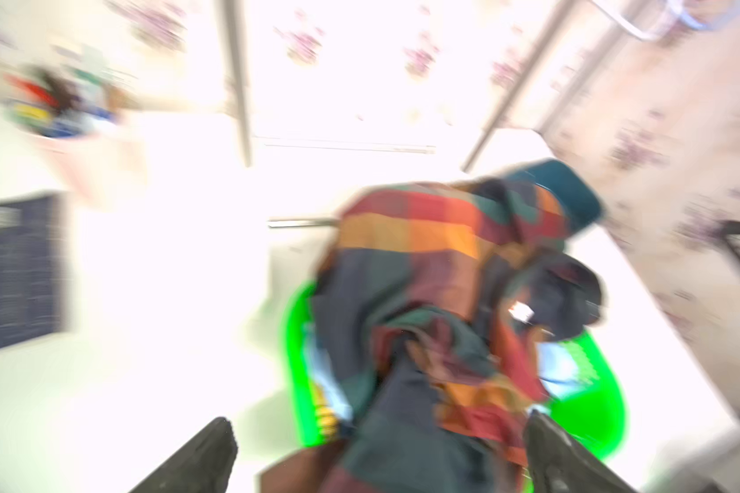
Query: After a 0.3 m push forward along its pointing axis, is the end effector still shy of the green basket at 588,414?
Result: no
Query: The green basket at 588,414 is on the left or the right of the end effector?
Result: right
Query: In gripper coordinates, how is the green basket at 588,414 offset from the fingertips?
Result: right: 0.261 m, down: 0.242 m, forward: 0.191 m
